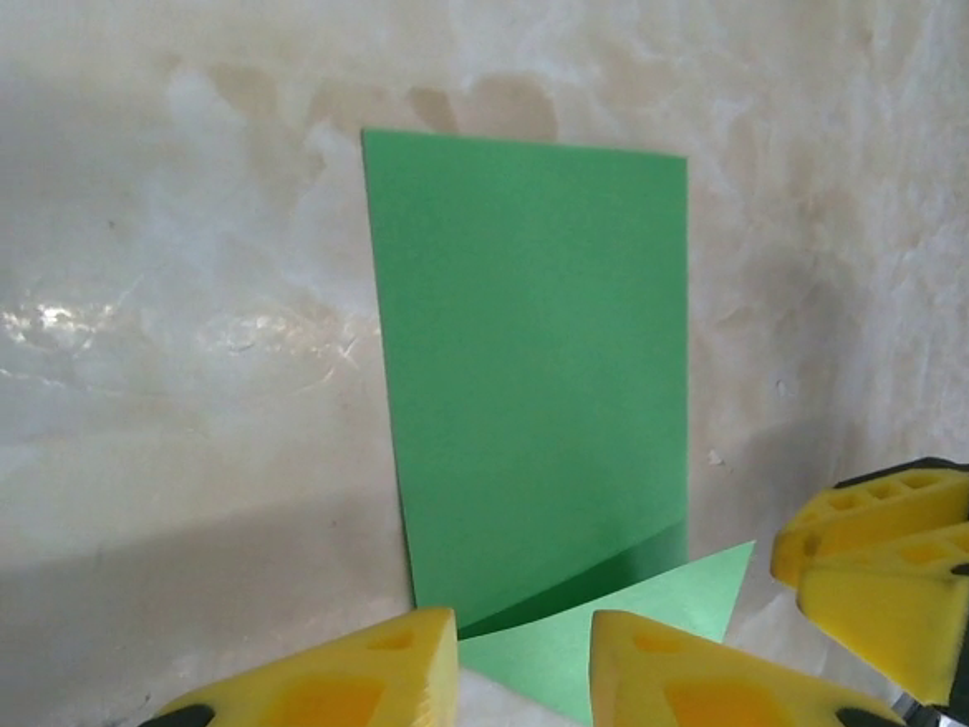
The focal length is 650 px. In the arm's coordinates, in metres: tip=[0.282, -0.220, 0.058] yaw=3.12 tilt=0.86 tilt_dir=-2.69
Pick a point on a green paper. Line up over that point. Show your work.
Green paper: at (532, 272)
Going straight down, the gripper lands at: (356, 564)
Error right in the picture ≈ 0.045 m
Error up in the picture ≈ 0.058 m
Picture right, in the arm's axes = (cos(yaw), sin(yaw)) = (cos(3.12), sin(3.12)) = (-1.000, 0.022)
Picture up, in the arm's axes = (-sin(yaw), cos(yaw)) = (-0.022, -1.000)
Move = error right × picture right + error up × picture up = 0.045 × (-1.000, 0.022) + 0.058 × (-0.022, -1.000) = (-0.046, -0.057) m
Target = tip + move = (0.282, -0.220) + (-0.046, -0.057) = (0.236, -0.277) m
Distance to move = √((-0.046)² + (-0.057)²) = 0.073 m
Lined up to begin with (within 0.02 m)? 0.073 ≥ 0.02, so no
